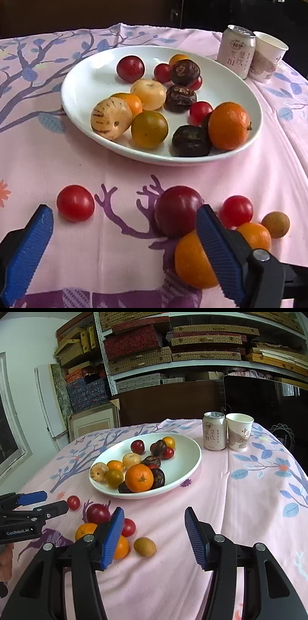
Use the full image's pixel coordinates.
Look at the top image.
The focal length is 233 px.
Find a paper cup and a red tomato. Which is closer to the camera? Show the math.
Paper cup: at (268, 56), depth ≈ 33.2 cm
Red tomato: at (75, 203), depth ≈ 17.3 cm
Compare the depths: 17.3 < 33.2
Closer: red tomato
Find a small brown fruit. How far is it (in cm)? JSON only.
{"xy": [276, 224], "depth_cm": 16.5}
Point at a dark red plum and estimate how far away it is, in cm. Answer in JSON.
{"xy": [177, 211], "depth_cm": 16.4}
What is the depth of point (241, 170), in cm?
23.0
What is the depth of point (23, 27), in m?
0.913
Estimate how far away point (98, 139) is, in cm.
20.7
